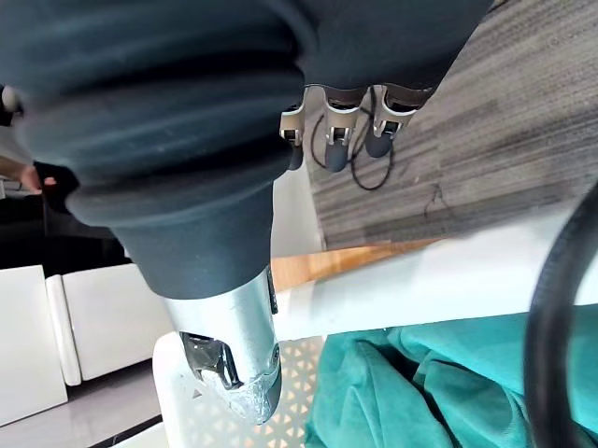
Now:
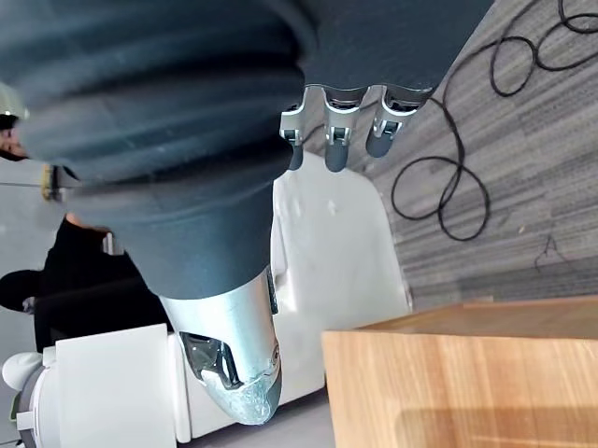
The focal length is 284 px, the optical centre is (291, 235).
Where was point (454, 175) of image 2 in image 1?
[366, 124]
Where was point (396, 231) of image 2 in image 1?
[315, 180]
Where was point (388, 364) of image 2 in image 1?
hidden
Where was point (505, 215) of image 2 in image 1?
[404, 165]
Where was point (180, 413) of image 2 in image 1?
[68, 356]
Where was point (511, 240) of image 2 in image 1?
[407, 189]
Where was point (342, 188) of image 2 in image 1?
hidden
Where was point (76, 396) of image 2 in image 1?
out of view
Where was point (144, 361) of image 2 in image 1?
[18, 304]
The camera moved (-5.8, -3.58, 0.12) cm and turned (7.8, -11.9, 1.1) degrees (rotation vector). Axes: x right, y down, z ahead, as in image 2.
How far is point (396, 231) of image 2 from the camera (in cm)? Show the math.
In image 1: (315, 180)
Lens distortion: small
Corrected for the turn = (315, 180) rotated by (-7.8, 11.9, -1.1) degrees = (375, 217)
Disparity in x = 375 - 396 = -21 px
Pixels from centre = 375 - 291 = 84 px
Depth = (focal length * move right - pixels from centre * move ahead) / disparity = (284 * (-5.8) - 84 * 0.12) / (-21) = (-1647.2 - 10.08) / (-21) = -1657.28 / (-21) = 78.9 cm
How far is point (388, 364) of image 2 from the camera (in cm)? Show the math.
In image 1: hidden, so can't triangulate
Depth by eye ≈ 27.4 cm
